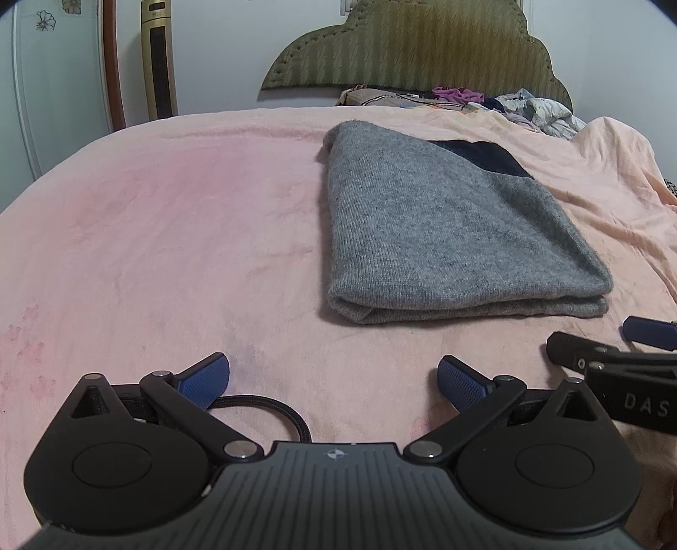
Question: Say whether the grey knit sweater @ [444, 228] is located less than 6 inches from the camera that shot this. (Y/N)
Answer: N

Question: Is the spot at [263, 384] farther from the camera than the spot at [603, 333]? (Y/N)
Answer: N

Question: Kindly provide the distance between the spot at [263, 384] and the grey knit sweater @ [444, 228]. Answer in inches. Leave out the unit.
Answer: 6.0

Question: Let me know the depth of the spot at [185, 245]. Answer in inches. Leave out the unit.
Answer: 8.9

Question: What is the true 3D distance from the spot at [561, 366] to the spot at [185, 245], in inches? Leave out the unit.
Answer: 10.8

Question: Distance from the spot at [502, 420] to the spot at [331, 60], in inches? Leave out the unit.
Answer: 61.4

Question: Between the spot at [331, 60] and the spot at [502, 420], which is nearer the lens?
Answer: spot at [502, 420]

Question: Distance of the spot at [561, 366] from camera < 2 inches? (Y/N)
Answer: N

